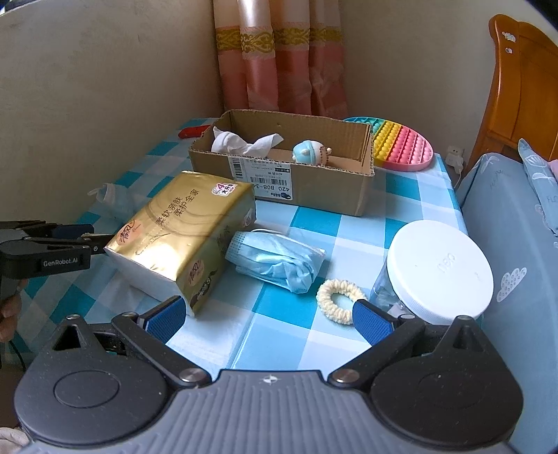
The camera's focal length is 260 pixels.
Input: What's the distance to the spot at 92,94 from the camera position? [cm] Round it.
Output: The depth is 29 centimetres.
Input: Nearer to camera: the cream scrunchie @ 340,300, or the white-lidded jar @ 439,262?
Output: It looks like the white-lidded jar is nearer.
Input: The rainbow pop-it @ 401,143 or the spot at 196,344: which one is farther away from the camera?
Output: It's the rainbow pop-it @ 401,143.
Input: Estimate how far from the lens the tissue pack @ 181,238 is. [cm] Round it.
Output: About 21 centimetres.
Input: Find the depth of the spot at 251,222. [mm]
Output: 277 millimetres.
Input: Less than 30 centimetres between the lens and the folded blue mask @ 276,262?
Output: Yes.
